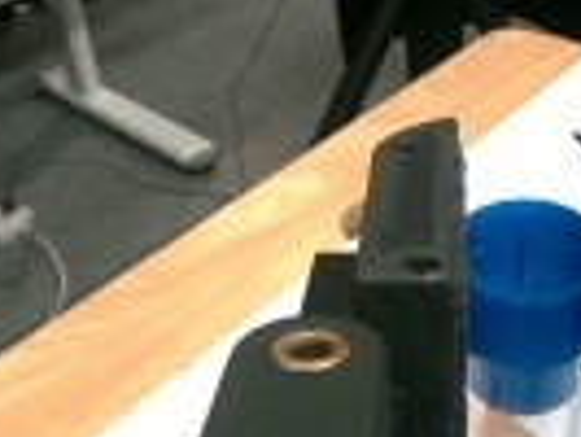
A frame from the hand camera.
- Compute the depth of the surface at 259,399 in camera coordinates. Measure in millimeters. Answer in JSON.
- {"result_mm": 65}
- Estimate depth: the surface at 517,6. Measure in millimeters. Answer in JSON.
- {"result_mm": 1502}
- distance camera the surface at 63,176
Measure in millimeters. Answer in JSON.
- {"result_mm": 1745}
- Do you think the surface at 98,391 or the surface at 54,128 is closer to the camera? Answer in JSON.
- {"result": "surface at 98,391"}
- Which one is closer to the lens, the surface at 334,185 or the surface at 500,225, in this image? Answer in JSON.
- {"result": "surface at 500,225"}
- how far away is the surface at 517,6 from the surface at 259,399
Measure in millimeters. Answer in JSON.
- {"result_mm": 1528}
